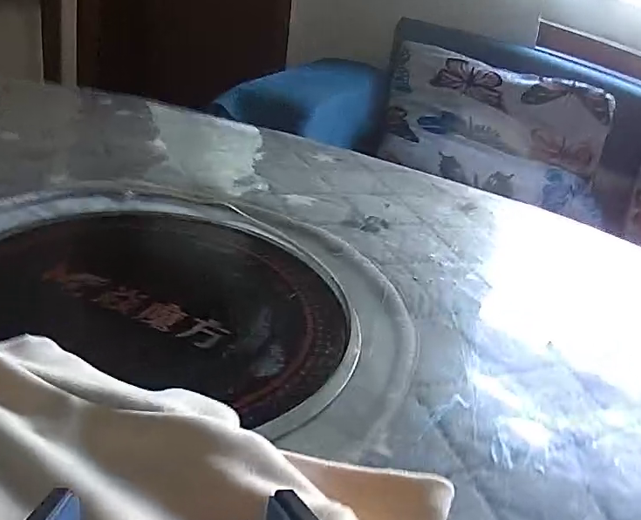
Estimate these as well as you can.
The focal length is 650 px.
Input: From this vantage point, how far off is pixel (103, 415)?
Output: ~21.5 centimeters
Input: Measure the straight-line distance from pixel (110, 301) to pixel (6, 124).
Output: ~35.7 centimeters
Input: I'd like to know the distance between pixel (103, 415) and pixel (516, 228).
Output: ~39.5 centimeters
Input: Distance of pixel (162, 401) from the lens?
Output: ~22.0 centimeters
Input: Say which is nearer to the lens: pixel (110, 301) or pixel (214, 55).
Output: pixel (110, 301)
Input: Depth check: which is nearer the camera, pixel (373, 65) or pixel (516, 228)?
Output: pixel (516, 228)
